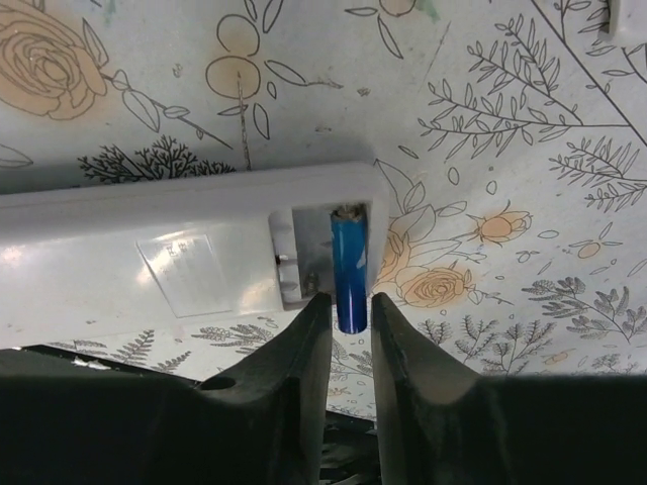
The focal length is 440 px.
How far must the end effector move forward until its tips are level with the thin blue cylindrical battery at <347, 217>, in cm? 0.6 cm
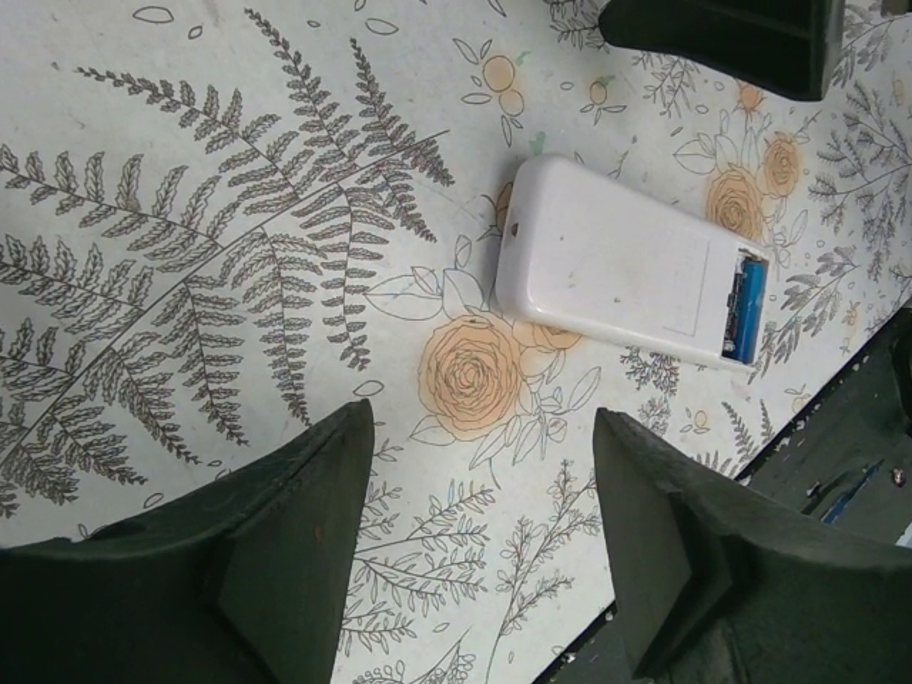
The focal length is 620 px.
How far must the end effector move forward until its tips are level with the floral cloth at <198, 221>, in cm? 4.3 cm
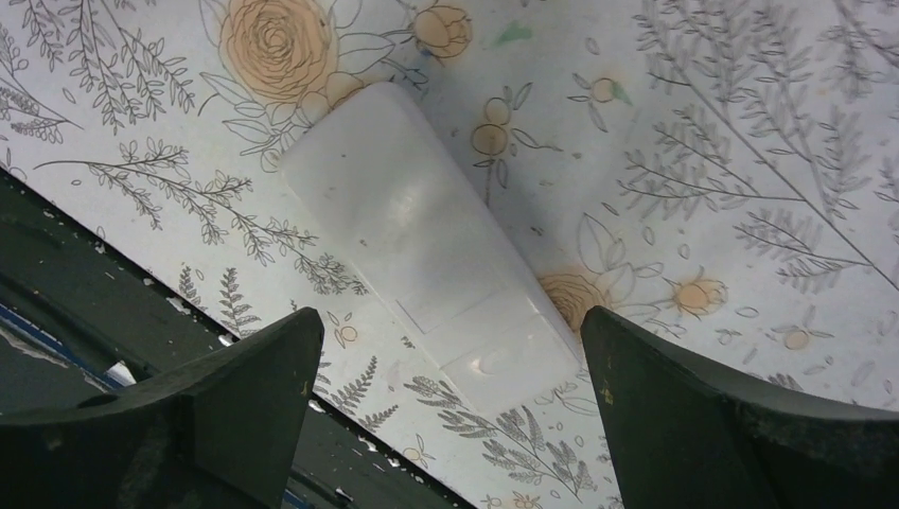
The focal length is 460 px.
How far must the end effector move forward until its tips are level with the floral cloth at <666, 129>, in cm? 5.5 cm
